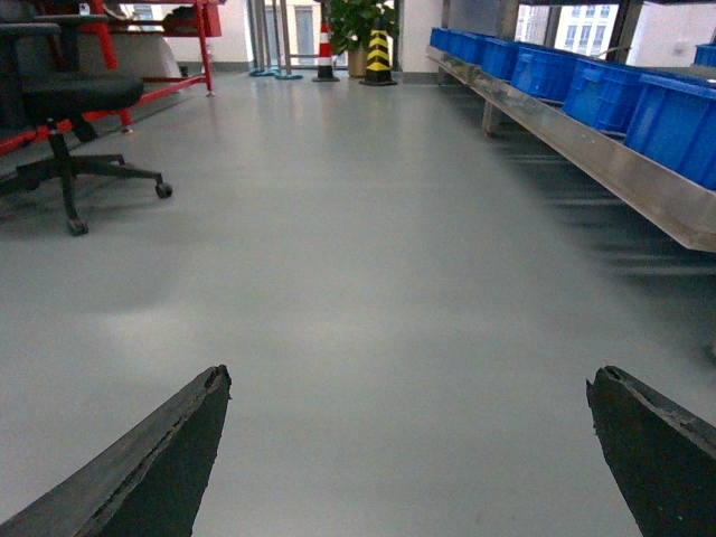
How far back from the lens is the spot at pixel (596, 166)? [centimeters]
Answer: 111.1 centimeters
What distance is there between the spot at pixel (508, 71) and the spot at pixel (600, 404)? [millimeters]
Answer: 2120 millimeters
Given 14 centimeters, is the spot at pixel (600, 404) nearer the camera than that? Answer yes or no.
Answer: yes
